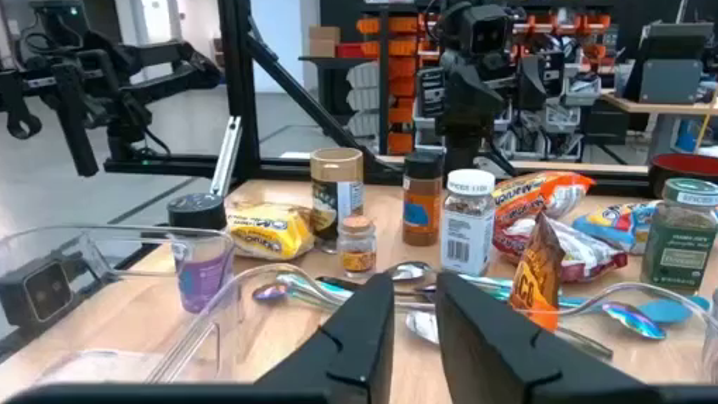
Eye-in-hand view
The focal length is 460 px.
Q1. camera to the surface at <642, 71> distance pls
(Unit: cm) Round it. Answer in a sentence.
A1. The range from the camera to the surface at <642, 71> is 201cm.

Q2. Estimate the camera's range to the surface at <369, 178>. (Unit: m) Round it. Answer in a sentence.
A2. From the lens, the surface at <369, 178> is about 0.76m away.

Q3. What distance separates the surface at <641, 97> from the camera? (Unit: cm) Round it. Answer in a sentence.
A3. The surface at <641, 97> is at a depth of 205cm.

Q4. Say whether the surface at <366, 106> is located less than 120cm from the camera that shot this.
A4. No.

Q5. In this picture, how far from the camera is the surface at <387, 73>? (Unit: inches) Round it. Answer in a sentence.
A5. Measured from the camera, the surface at <387, 73> is 107in away.

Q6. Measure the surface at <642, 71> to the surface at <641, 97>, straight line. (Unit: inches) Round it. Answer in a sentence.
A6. The segment joining the surface at <642, 71> and the surface at <641, 97> has a length of 5in.

